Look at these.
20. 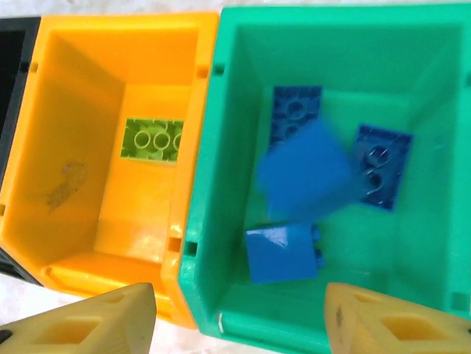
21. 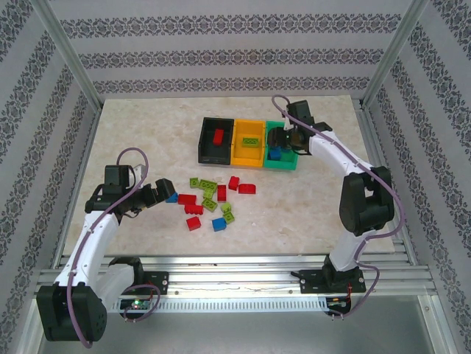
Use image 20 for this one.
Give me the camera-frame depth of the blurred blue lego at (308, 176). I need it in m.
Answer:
The camera is 0.171 meters from the blurred blue lego at (308, 176).
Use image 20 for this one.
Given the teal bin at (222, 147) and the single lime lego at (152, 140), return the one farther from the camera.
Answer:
I think the single lime lego.
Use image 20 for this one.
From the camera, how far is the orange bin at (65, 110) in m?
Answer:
Around 0.208 meters.
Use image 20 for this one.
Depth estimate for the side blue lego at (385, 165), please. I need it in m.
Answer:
It's 0.179 meters away.
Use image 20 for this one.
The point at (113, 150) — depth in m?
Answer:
Maybe 0.255 meters.
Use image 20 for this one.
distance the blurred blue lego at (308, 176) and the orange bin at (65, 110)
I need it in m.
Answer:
Straight line: 0.166 meters.
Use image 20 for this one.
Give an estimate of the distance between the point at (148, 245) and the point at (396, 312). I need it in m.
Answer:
Looks like 0.197 meters.
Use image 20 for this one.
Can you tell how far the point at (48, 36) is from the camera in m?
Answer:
Roughly 0.190 meters from the viewpoint.
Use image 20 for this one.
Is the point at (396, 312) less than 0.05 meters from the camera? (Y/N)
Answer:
N.
